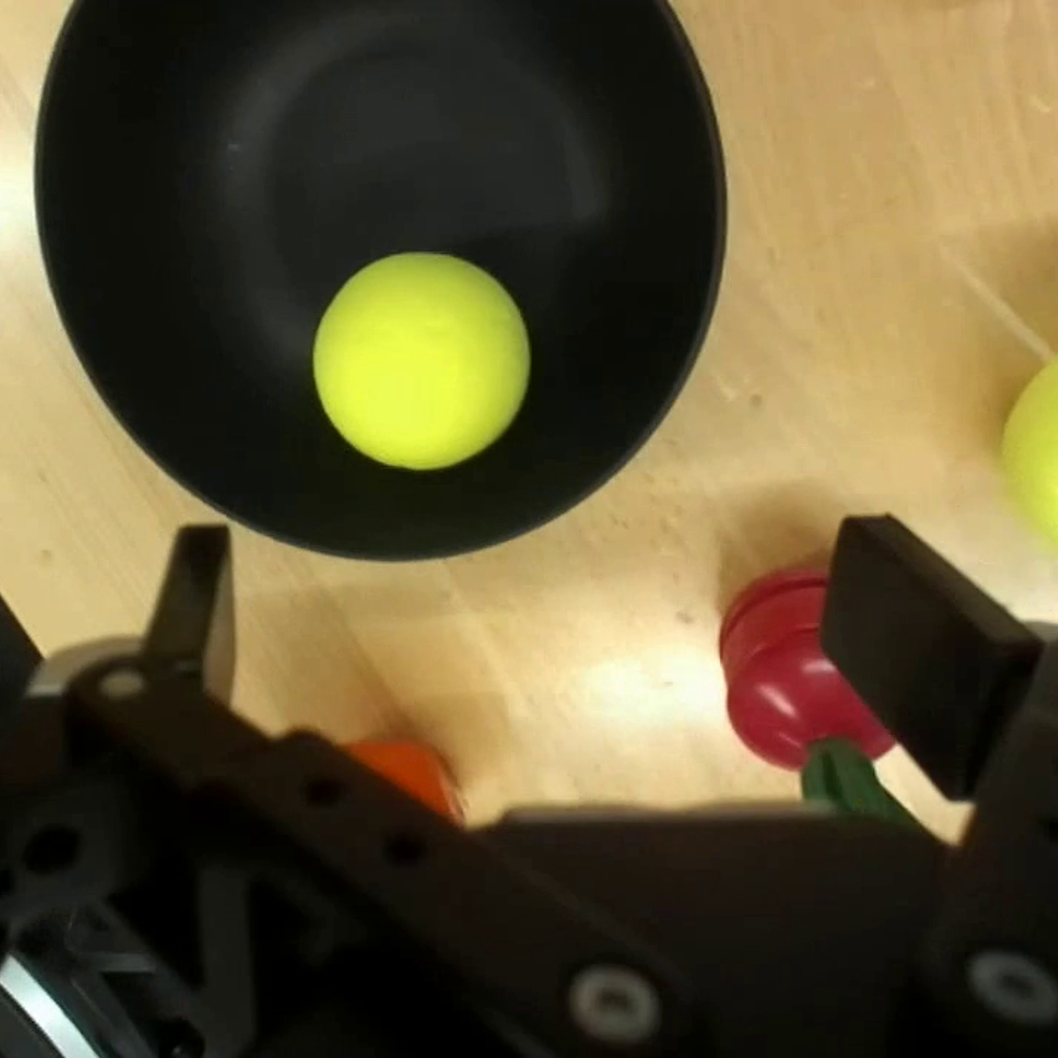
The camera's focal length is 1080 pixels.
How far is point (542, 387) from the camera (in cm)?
30.8
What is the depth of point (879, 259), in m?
0.293
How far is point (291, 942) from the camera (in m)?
0.090
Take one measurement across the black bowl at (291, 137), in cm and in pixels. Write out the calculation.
Real size ≈ 17.6 cm
Opposite edges: (52, 279), (717, 279)
Size in pixels = 717 − 52 = 665 px
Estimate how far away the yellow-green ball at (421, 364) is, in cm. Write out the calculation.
Real size ≈ 5.5 cm
Opposite edges: (421, 253), (421, 469)
Size in pixels = 469 − 253 = 216 px
Distance = focal length × real size ÷ size in pixels = 1080 × 5.5 ÷ 216 = 27.5 cm
